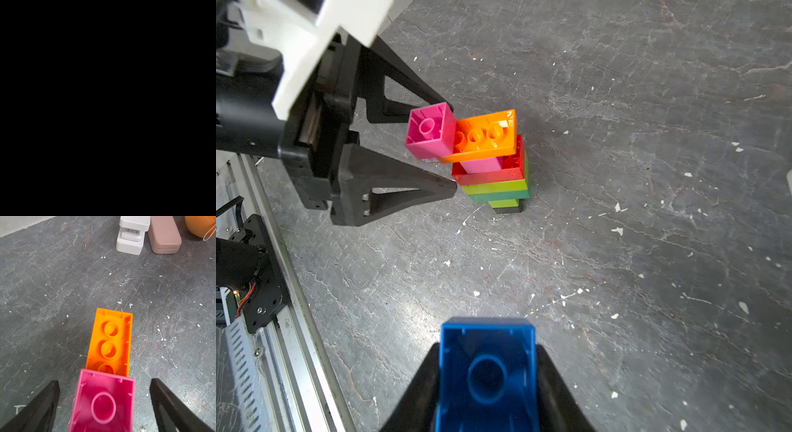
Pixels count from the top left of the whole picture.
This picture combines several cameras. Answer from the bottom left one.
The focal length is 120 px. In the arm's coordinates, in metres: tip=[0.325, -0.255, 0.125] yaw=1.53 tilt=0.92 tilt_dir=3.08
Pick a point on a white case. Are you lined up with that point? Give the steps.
White case: pixel (131, 238)
Going straight down, the gripper lands at: (105, 387)
Error right in the picture ≈ 0.069 m
Error up in the picture ≈ 0.299 m
Picture right, in the arm's axes = (cos(yaw), sin(yaw)) = (cos(1.53), sin(1.53)) = (0.041, 0.999)
Picture up, in the arm's axes = (-sin(yaw), cos(yaw)) = (-0.999, 0.041)
Move = error right × picture right + error up × picture up = 0.069 × (0.041, 0.999) + 0.299 × (-0.999, 0.041) = (-0.296, 0.081) m
Target = tip + move = (0.325, -0.255) + (-0.296, 0.081) = (0.029, -0.174) m
Length of the move = √((-0.296)² + 0.081²) = 0.307 m
Lined up (within 0.02 m)? 0.307 ≥ 0.02, so no
